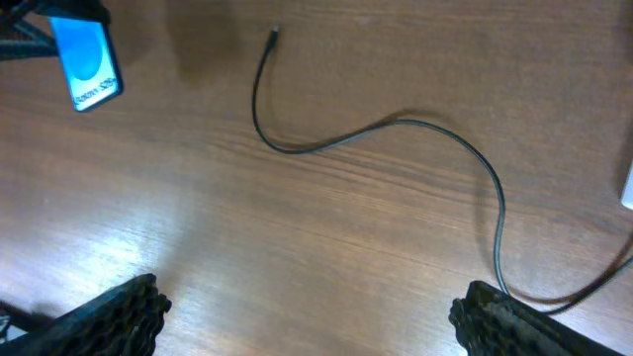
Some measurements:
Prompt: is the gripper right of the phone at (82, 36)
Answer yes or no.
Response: yes

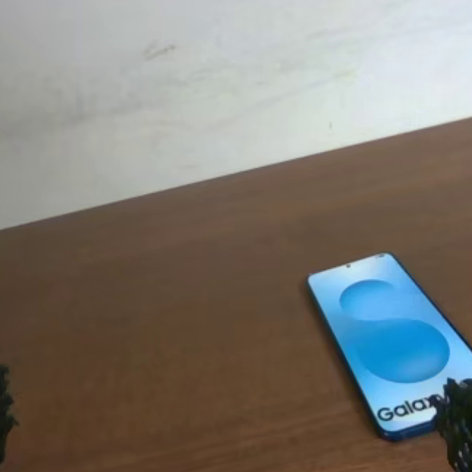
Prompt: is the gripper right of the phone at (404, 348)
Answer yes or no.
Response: no

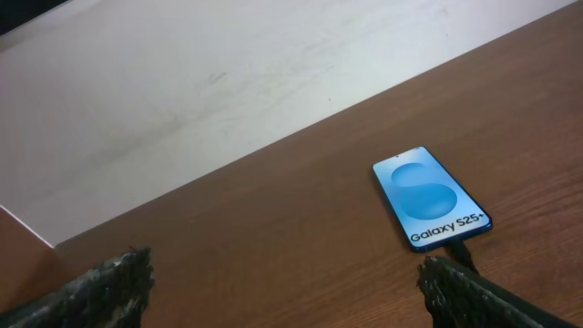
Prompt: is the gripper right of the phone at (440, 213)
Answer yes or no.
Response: no

